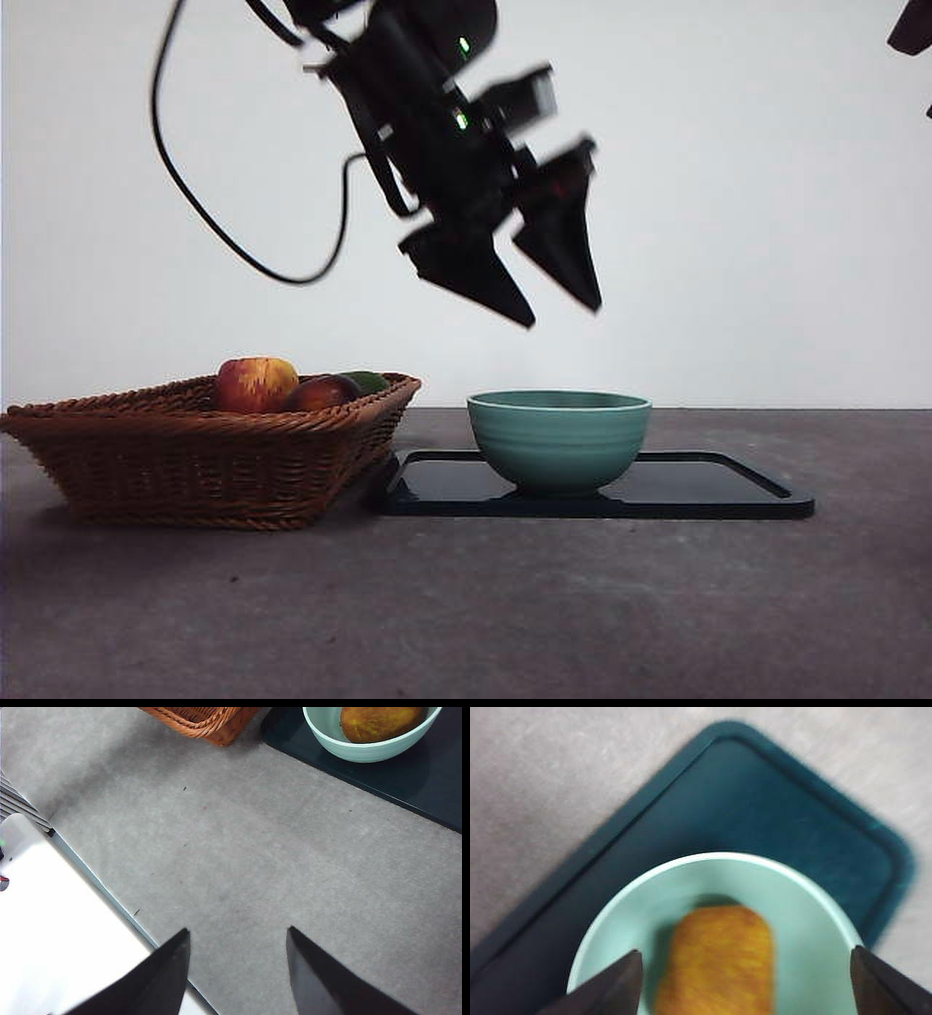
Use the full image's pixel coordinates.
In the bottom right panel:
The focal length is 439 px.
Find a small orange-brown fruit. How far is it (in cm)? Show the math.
Pixel: (715, 983)
Edge pixels: (658, 986), (773, 986)
Size in the image = 773 - 658 = 115 px
Real size ~ 5.3 cm
Depth = focal length * real size / size in the image = 439 * 5.3 / 115 = 20.2 cm
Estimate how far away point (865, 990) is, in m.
0.108
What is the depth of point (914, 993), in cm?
9.3
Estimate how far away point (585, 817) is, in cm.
25.7
